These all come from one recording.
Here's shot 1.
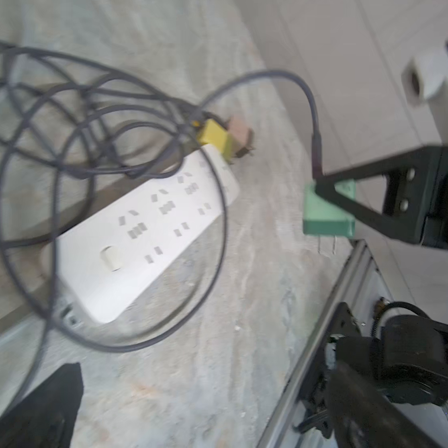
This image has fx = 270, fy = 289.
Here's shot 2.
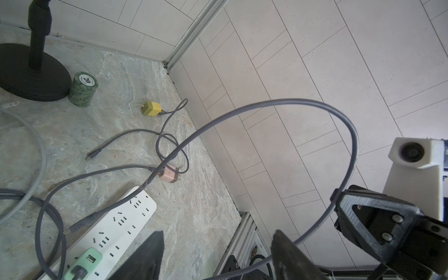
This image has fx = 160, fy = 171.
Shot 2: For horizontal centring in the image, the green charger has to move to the right.
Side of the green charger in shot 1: right.
